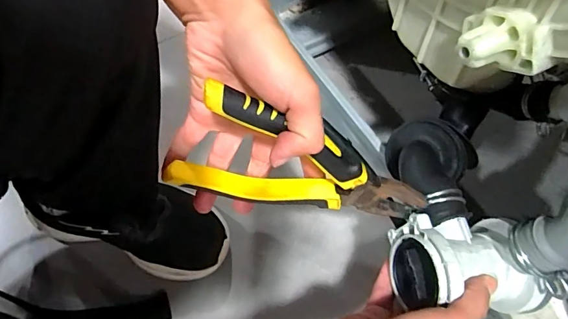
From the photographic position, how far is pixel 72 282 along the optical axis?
49.9 cm

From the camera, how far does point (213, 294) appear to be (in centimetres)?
48.7

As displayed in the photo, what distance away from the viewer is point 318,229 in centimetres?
51.7

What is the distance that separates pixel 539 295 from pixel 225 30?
0.948 feet

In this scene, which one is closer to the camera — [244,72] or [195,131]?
[244,72]

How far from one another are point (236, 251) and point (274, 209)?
72mm

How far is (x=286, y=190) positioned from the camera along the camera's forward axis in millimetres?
300

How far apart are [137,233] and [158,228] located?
24 mm

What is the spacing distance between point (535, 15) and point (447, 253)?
0.535 ft

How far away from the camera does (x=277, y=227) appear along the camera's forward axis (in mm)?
522

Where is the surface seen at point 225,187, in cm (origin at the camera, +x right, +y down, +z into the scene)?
(-4.1, 1.9, 29.0)

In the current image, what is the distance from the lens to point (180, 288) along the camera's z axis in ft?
1.613

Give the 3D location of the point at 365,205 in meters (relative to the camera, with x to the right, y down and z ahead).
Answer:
(0.062, 0.035, 0.314)

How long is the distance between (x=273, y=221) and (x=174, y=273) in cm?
13.4

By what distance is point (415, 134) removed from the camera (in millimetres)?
400

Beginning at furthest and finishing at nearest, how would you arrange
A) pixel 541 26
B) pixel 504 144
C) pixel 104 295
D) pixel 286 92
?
pixel 504 144, pixel 104 295, pixel 541 26, pixel 286 92

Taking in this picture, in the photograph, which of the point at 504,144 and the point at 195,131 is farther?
the point at 504,144

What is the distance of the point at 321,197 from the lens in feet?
0.983

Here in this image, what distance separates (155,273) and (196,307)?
0.062 m

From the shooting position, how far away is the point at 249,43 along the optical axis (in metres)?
0.222

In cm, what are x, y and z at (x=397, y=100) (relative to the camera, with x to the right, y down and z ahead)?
(17.3, -9.1, 63.3)

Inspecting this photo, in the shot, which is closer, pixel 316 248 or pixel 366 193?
pixel 366 193

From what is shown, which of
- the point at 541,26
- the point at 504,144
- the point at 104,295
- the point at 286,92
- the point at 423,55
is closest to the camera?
the point at 286,92
